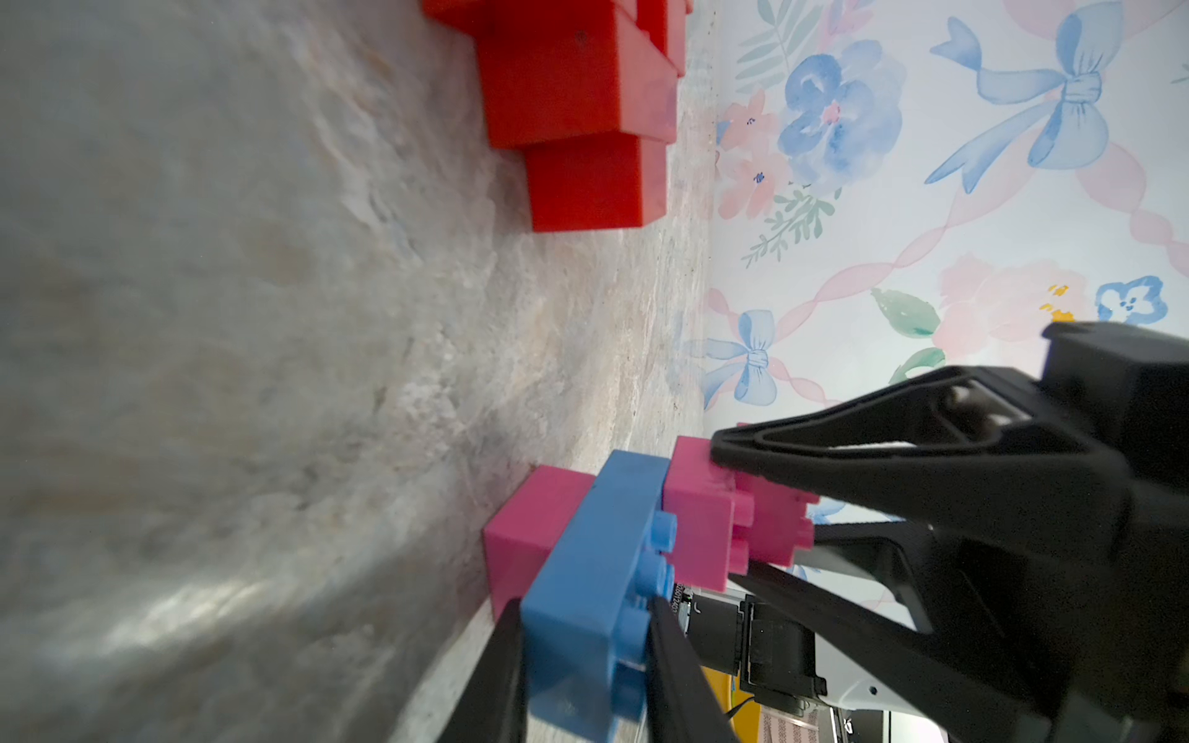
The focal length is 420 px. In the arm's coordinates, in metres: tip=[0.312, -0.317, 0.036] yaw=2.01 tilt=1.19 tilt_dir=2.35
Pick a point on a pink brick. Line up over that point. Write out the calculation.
Pink brick: pixel (528, 534)
Where the gripper would land: (505, 589)
Offset right in the image ≈ 0.001 m
Offset up in the image ≈ 0.014 m
Image right, in the arm's axes = (cos(yaw), sin(yaw)) = (cos(2.01), sin(2.01)) = (-0.425, 0.905)
Image up, in the arm's axes = (-sin(yaw), cos(yaw)) = (-0.905, -0.425)
Move = offset right · image right + offset up · image up = 0.001 · (-0.425, 0.905) + 0.014 · (-0.905, -0.425) = (-0.013, -0.005) m
New position = tip + move = (0.312, -0.317) + (-0.013, -0.005) = (0.299, -0.322) m
Length of the move = √((-0.013)² + (-0.005)²) = 0.014 m
Already lined up (within 0.02 m)? 0.014 < 0.02, so yes
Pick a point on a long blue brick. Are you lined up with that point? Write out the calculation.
Long blue brick: pixel (597, 578)
Where the gripper would land: (505, 589)
Offset right in the image ≈ -0.006 m (as if seen from straight overhead; perspective puts the point's pixel right of the landing spot)
Offset up in the image ≈ 0.013 m
Image right, in the arm's axes = (cos(yaw), sin(yaw)) = (cos(2.01), sin(2.01)) = (-0.425, 0.905)
Image up, in the arm's axes = (-sin(yaw), cos(yaw)) = (-0.905, -0.425)
Move = offset right · image right + offset up · image up = -0.006 · (-0.425, 0.905) + 0.013 · (-0.905, -0.425) = (-0.009, -0.011) m
New position = tip + move = (0.312, -0.317) + (-0.009, -0.011) = (0.303, -0.328) m
Length of the move = √((-0.009)² + (-0.011)²) = 0.014 m
Lined up (within 0.02 m)? 0.014 < 0.02, so yes
